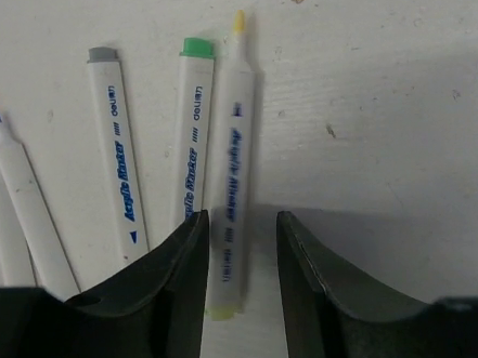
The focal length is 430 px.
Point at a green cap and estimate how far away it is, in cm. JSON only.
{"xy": [197, 48], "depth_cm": 15.4}
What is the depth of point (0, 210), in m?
0.207
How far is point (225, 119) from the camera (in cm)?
15.8
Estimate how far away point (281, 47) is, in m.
0.148
